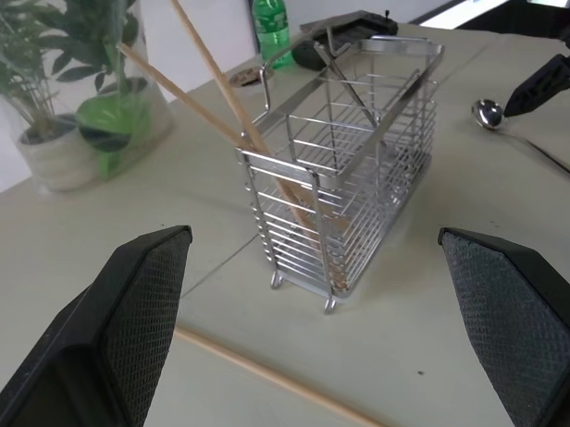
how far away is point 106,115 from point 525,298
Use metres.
About 0.498 m.
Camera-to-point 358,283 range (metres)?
About 0.312 m.
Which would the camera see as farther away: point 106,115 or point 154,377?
Point 106,115.
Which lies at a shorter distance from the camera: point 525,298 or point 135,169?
Point 525,298.
